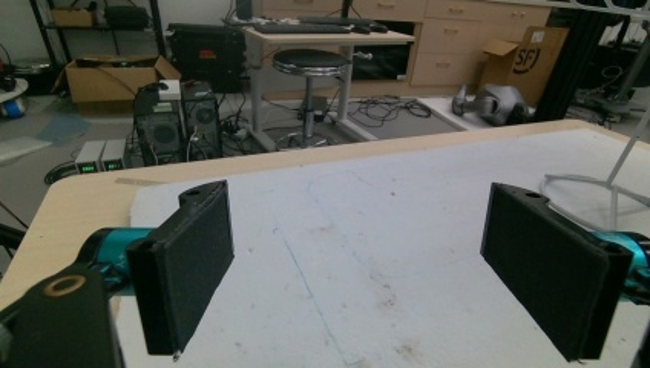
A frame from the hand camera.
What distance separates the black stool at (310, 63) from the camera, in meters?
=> 1.32 metres.
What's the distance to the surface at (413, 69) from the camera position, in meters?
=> 2.84 metres.
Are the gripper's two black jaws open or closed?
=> Open
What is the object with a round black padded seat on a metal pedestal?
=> A stool
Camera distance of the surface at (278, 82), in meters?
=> 2.59 metres.
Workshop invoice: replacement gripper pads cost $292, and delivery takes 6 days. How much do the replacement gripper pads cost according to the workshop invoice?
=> $292
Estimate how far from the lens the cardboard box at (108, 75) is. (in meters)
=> 2.16 metres.
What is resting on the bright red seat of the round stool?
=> The stool's seat is black, not red
